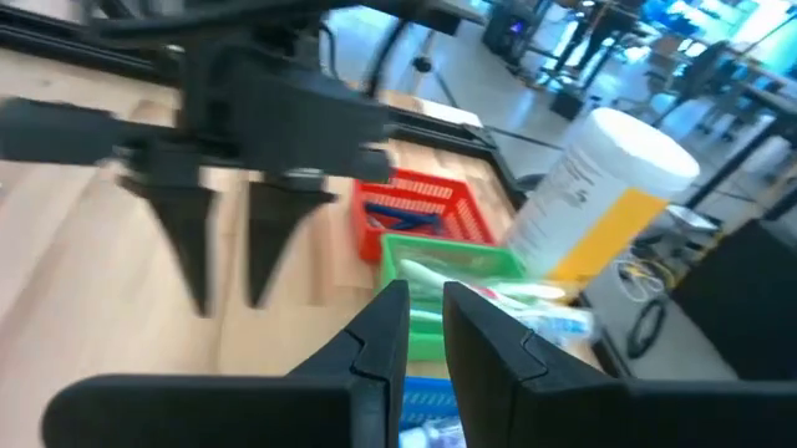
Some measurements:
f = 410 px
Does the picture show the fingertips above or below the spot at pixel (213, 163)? In the picture, the fingertips are below the spot at pixel (213, 163).
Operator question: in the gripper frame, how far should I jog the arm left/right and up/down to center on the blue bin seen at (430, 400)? Move 14 millimetres right and 165 millimetres down.
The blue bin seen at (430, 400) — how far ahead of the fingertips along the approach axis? About 134 millimetres, forward only.
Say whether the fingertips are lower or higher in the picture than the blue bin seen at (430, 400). In the picture, the fingertips appear higher than the blue bin seen at (430, 400).
